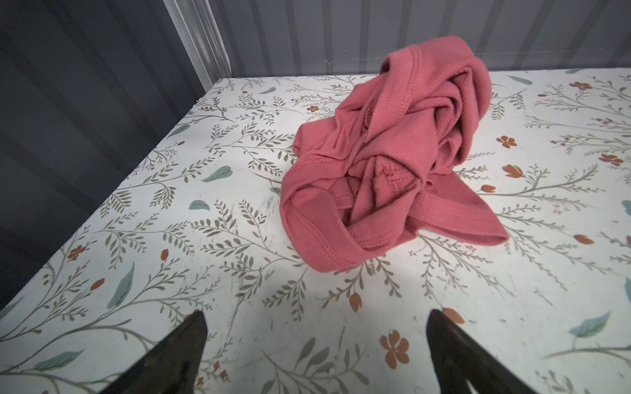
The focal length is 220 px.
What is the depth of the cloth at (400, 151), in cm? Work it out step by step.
Physical span ≈ 13.5 cm
Edges: (287, 171), (472, 140)
Apparent span = √((472 - 287)² + (171 - 140)²) = 188 px
Depth = focal length · physical span / apparent span = 220 · 13.5 / 188 = 15.8 cm
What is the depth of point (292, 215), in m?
0.152
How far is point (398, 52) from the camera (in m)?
0.152
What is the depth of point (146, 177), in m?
0.244
